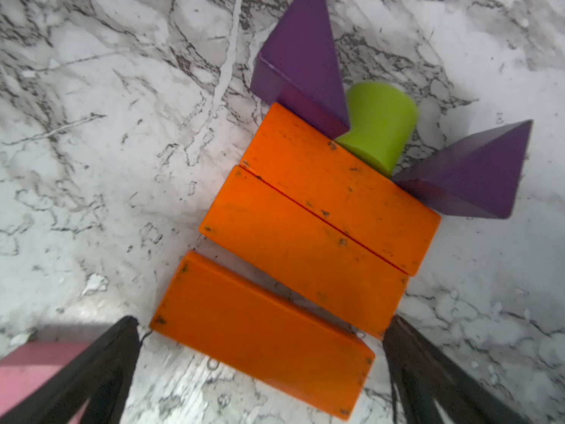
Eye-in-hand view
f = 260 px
the green peg seen at (378,127)–the pink bar seen at (27,374) distance:
15.8cm.
real distance the lowest orange bar seen at (259,335) to the table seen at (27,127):
12.2cm.
lens-to-table distance:
10.4cm.
the lowest orange bar seen at (259,335) real-world length:
8.8cm.
